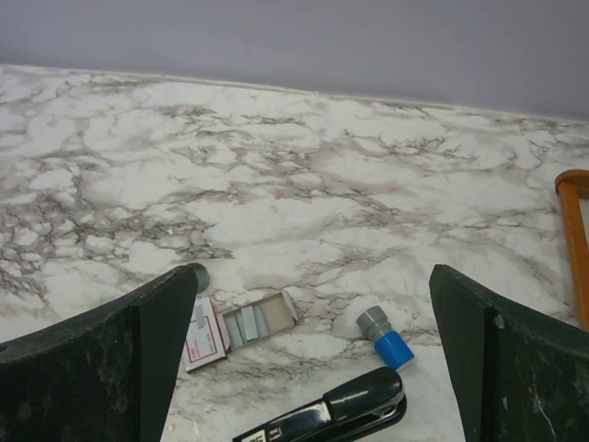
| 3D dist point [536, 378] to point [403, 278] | 375 mm |
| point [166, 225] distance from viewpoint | 506 mm |
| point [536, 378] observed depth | 71 mm |
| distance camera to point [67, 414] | 80 mm |
